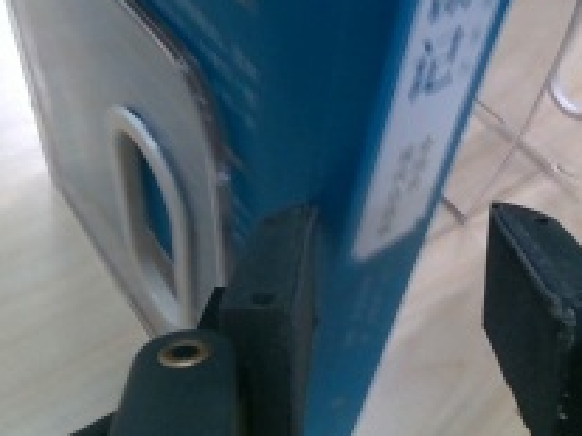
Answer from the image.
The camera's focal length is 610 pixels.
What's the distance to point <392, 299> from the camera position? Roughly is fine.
15 cm
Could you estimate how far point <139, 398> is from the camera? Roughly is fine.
6 cm
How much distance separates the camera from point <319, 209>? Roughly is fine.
11 cm
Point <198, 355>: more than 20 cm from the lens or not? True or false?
false
